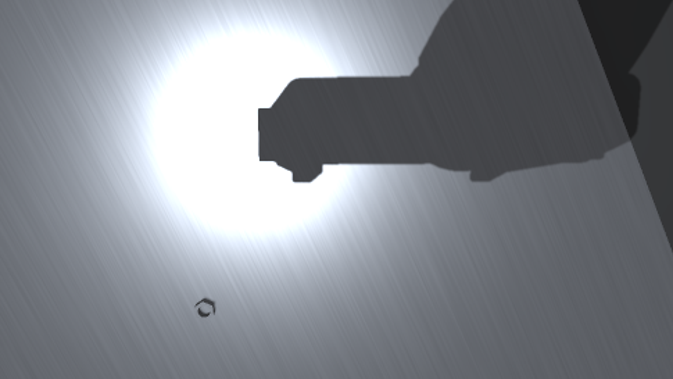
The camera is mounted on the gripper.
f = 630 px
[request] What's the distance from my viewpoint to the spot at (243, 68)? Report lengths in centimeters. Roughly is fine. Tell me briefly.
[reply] The camera is 31 cm from the spot at (243, 68).
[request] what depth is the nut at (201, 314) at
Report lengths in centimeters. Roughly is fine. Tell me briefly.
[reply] 33 cm or so.
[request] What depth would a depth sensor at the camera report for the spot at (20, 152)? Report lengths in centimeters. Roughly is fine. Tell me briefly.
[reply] It's roughly 31 cm from the lens.
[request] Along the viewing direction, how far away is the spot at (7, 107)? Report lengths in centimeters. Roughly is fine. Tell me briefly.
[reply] The spot at (7, 107) sits about 31 cm away.
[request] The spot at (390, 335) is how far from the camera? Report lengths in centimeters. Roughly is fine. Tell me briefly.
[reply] It's about 34 cm away.
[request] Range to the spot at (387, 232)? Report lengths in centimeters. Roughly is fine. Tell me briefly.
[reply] Roughly 33 cm.
